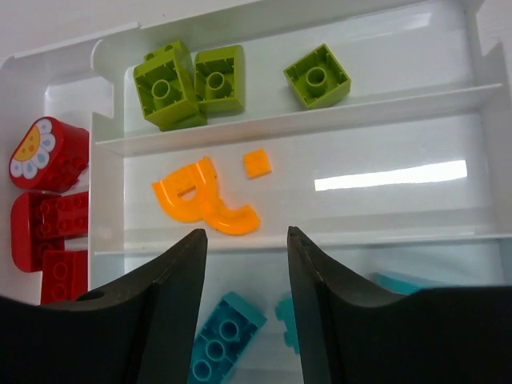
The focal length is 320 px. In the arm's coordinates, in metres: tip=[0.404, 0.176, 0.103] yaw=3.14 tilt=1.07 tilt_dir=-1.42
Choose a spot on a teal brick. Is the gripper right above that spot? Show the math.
Teal brick: pixel (228, 336)
Where the gripper would land: (278, 239)
Error right in the image ≈ -0.030 m
Error up in the image ≈ -0.061 m
Image right, in the arm's axes = (cos(yaw), sin(yaw)) = (cos(3.14), sin(3.14)) = (-1.000, 0.002)
Image up, in the arm's axes = (-sin(yaw), cos(yaw)) = (-0.002, -1.000)
Move = error right * image right + error up * image up = -0.030 * (-1.000, 0.002) + (-0.061) * (-0.002, -1.000) = (0.030, 0.061) m
Goal = tip + move = (0.404, 0.176) + (0.030, 0.061) = (0.434, 0.237) m
Distance to move = sqrt(0.030^2 + 0.061^2) = 0.068 m
Lined up (within 0.02 m)? 0.068 >= 0.02, so no
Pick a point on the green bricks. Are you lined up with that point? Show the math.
Green bricks: pixel (188, 84)
Where the gripper would land: (278, 239)
Error right in the image ≈ -0.049 m
Error up in the image ≈ 0.100 m
Image right, in the arm's axes = (cos(yaw), sin(yaw)) = (cos(3.14), sin(3.14)) = (-1.000, 0.002)
Image up, in the arm's axes = (-sin(yaw), cos(yaw)) = (-0.002, -1.000)
Move = error right * image right + error up * image up = -0.049 * (-1.000, 0.002) + 0.100 * (-0.002, -1.000) = (0.049, -0.100) m
Goal = tip + move = (0.404, 0.176) + (0.049, -0.100) = (0.453, 0.076) m
Distance to move = sqrt(0.049^2 + (-0.100)^2) = 0.111 m
Lined up (within 0.02 m)? 0.111 >= 0.02, so no
